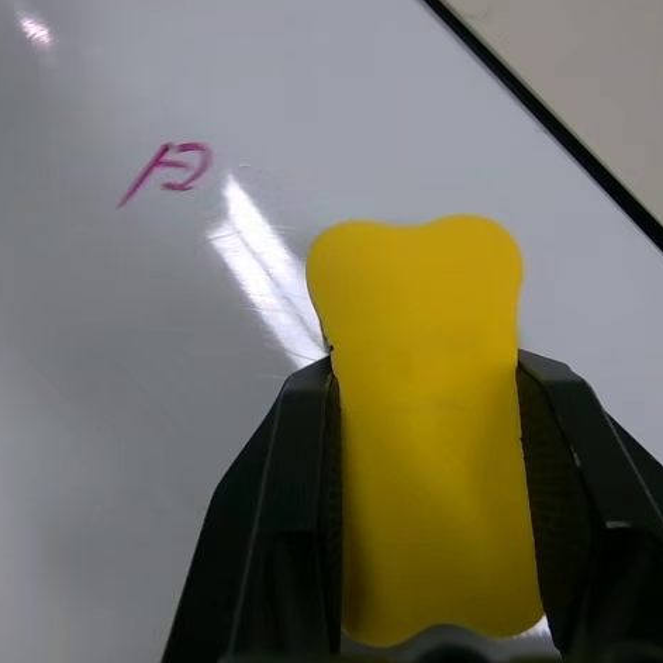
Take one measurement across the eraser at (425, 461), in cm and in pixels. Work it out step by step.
Real span ≈ 6.6 cm
Edges: (411, 226), (436, 624)
Span in pixels = √((436 − 411)² + (624 − 226)²) = 399 px
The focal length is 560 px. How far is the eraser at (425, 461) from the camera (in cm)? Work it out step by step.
Depth = focal length × real span / span in pixels = 560 × 6.6 / 399 = 9.3 cm
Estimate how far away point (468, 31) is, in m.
0.141
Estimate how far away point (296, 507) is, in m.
0.063
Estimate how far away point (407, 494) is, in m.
0.084
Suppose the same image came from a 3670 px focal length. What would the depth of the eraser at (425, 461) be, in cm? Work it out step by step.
Depth = focal length × real span / span in pixels = 3670 × 6.6 / 399 = 60.7 cm
